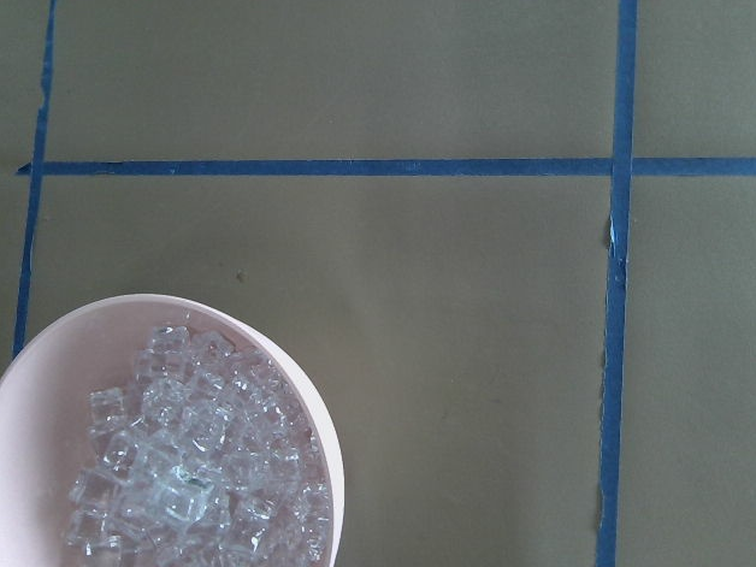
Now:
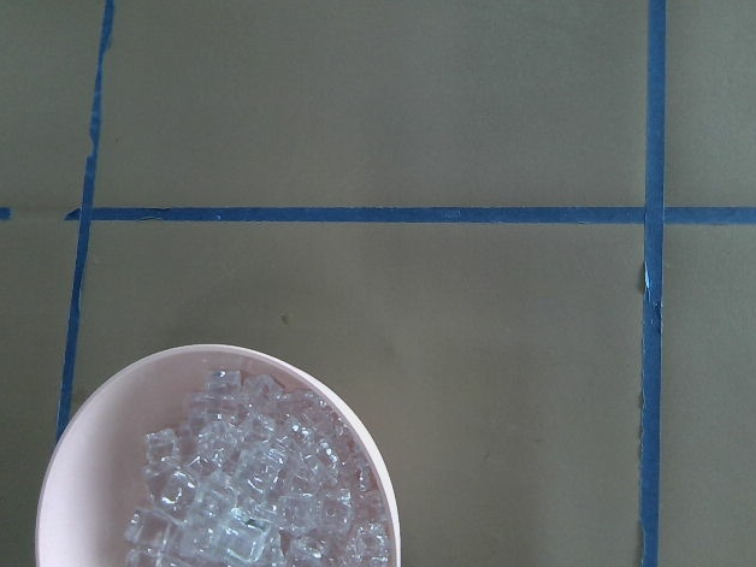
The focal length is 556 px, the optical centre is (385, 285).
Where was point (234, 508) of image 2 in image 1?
[175, 466]
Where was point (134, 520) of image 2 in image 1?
[78, 481]
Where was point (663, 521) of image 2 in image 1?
[623, 484]
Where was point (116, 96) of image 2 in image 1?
[68, 45]
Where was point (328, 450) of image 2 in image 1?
[276, 409]
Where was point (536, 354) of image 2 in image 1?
[496, 312]
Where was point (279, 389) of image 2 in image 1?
[229, 347]
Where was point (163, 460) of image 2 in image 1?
[108, 419]
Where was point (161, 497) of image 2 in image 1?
[104, 457]
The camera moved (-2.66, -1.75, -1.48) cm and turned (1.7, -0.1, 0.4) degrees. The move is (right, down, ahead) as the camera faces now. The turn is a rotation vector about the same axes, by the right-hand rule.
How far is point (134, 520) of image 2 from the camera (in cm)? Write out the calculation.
Same point in image 1: (78, 481)
Lens distortion: small
With the camera's turn undone = (78, 481) rotated by (-1.7, 0.1, -0.4) degrees = (77, 502)
Shift in x = 77 - 134 = -57 px
Pixels from centre = 77 - 385 = -308 px
Depth = (focal length × move right - pixels from centre × move ahead) / shift = (556 × (-2.66) - (-308) × (-1.48)) / (-57) = (-1478.96 - 455.84) / (-57) = -1934.8 / (-57) = 33.9 cm
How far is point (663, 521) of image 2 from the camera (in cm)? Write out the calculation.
Same point in image 1: (623, 484)
Lens distortion: small
With the camera's turn undone = (623, 484) rotated by (-1.7, 0.1, -0.4) degrees = (628, 501)
Shift in x = 628 - 663 = -35 px
Pixels from centre = 628 - 385 = 243 px
Depth = (focal length × move right - pixels from centre × move ahead) / shift = (556 × (-2.66) - 243 × (-1.48)) / (-35) = (-1478.96 - (-359.64)) / (-35) = -1119.32 / (-35) = 32.0 cm
